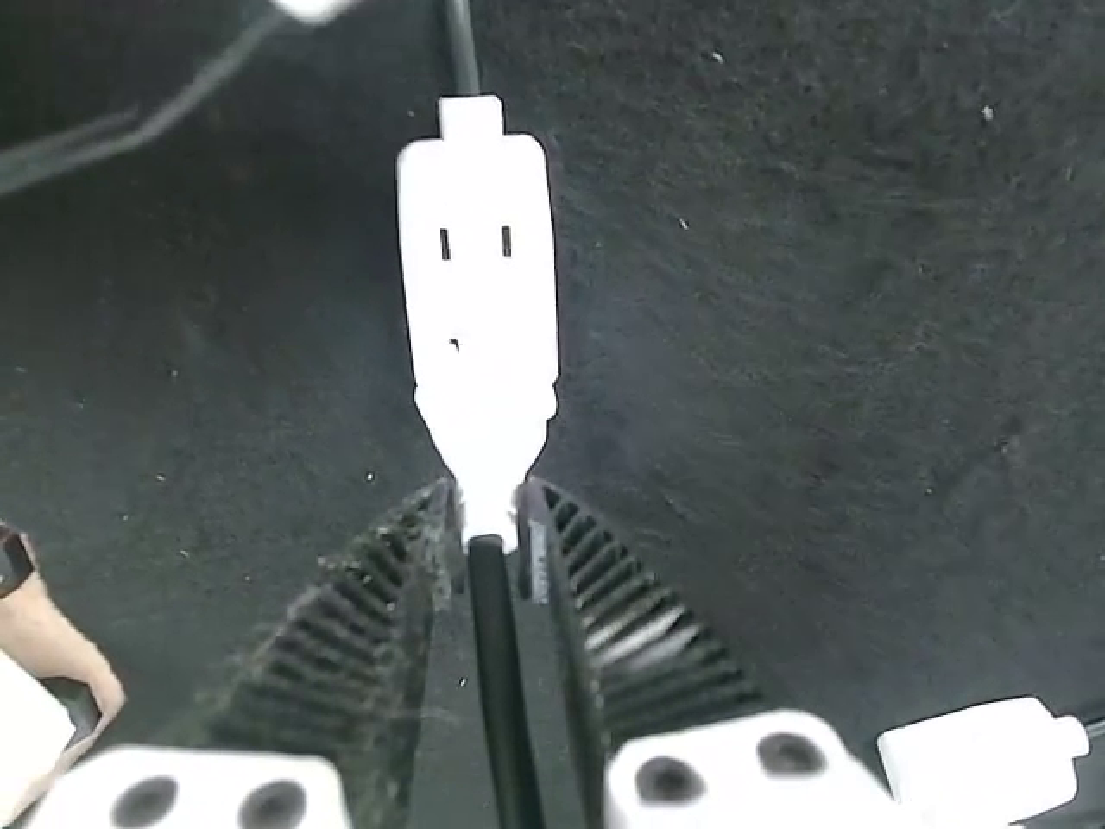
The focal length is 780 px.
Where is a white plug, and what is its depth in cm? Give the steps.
Location: (473, 185)
Edges: (410, 331), (555, 317)
Size in pixels = √((555 − 410)² + (331 − 317)²) = 146 px
Physical size ≈ 2.7 cm
Depth = focal length × physical size / size in pixels = 780 × 2.7 / 146 = 14.4 cm
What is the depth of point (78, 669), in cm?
21.5
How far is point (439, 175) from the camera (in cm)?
14.4
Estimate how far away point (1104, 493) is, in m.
0.207
